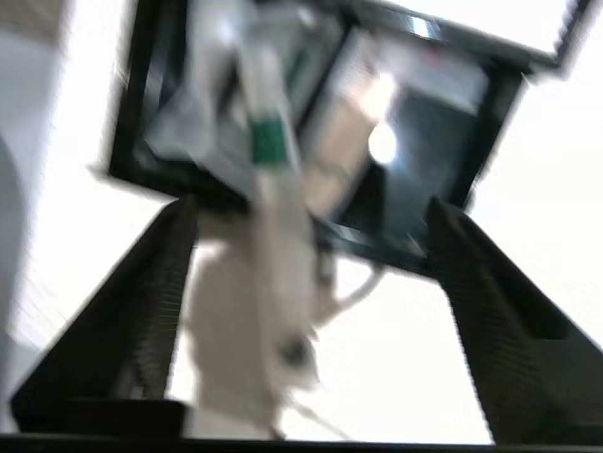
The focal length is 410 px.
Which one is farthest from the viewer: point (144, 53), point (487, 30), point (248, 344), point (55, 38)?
point (55, 38)

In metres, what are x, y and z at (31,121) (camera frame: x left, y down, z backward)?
(0.352, -0.136, -0.513)

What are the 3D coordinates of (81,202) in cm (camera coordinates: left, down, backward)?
(15.6, -1.7, -28.0)

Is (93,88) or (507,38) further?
(93,88)

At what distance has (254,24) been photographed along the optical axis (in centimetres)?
22.6

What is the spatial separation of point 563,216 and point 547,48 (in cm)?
12.5

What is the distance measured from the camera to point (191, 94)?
23.8cm

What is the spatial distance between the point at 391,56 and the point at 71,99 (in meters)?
0.207

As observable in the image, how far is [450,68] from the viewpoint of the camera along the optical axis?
0.229 metres

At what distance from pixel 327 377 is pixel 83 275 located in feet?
0.634

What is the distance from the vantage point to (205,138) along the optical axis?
9.59 inches

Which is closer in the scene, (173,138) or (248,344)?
(173,138)

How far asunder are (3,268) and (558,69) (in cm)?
103.9

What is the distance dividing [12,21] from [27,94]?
98 millimetres

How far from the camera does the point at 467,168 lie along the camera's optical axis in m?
0.243

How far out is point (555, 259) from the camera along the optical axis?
27.8cm

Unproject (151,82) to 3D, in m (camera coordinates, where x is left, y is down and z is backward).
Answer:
(0.088, -0.084, -0.234)

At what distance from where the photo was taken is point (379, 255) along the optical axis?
25.9cm

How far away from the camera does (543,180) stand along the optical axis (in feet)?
0.872

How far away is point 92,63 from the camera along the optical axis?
25.9 cm

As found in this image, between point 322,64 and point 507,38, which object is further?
point 322,64

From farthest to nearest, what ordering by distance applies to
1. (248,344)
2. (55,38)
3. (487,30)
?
(55,38)
(248,344)
(487,30)

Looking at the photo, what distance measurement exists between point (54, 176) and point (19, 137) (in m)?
0.322
